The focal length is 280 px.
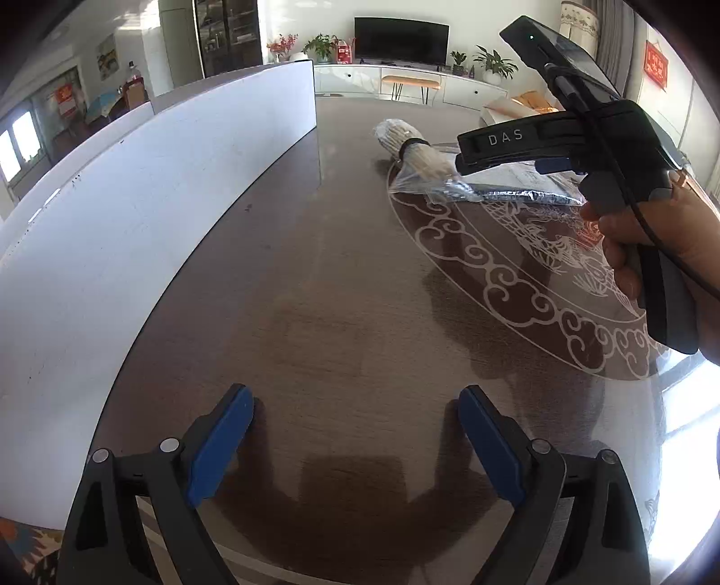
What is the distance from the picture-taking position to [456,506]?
94 millimetres

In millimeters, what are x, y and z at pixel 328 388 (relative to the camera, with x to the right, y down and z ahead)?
(-11, 35, 126)

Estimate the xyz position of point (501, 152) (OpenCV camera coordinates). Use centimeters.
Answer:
(8.9, -9.7, 12.9)

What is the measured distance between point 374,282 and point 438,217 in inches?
3.36

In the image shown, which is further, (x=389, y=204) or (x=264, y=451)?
(x=389, y=204)

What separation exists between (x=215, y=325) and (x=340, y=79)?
299.6 cm

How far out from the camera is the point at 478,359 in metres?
0.133

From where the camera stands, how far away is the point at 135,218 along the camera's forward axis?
0.382ft

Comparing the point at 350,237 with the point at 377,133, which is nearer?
the point at 350,237

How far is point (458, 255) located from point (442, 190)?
75 mm

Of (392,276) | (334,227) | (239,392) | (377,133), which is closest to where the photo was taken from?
(239,392)

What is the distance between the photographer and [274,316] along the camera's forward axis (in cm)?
14.9

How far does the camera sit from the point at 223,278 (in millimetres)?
165

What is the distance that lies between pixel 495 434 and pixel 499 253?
0.143m

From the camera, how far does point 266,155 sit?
234 millimetres

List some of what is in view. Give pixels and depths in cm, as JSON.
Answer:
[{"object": "white panel", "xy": [135, 216], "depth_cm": 11.6}]

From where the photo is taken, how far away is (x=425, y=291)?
6.20 inches

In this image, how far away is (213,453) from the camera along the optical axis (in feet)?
0.239
